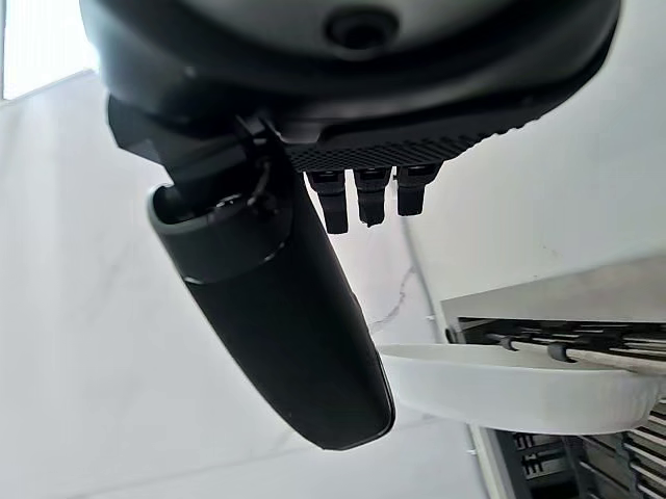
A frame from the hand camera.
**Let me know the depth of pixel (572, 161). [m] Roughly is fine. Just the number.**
0.14

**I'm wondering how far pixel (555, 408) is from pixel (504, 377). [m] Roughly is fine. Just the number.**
0.02

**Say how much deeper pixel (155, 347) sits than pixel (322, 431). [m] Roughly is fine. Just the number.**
0.47

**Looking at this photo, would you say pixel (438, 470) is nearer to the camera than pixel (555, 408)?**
no

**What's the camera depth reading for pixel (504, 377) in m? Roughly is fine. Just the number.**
0.12

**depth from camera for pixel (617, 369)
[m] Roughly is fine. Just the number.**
0.11

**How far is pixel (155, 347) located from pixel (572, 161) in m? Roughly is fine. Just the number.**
0.61

